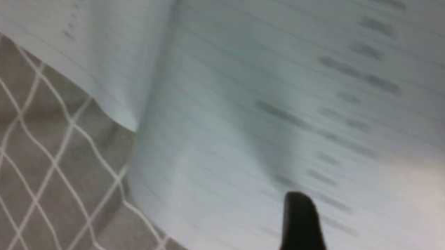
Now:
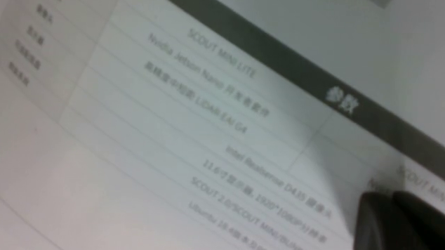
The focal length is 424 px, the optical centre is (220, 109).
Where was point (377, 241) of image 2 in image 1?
on the gripper
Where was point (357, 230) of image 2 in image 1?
on the gripper
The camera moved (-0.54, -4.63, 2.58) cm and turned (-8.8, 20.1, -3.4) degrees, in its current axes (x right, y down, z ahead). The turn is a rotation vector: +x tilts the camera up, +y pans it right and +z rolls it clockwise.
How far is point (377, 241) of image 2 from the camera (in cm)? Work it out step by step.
Same point in image 1: it moves with the camera, so can't triangulate
Estimated depth: about 9.3 cm
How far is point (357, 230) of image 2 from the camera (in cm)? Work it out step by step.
Same point in image 1: it moves with the camera, so can't triangulate
Estimated depth: about 11.7 cm
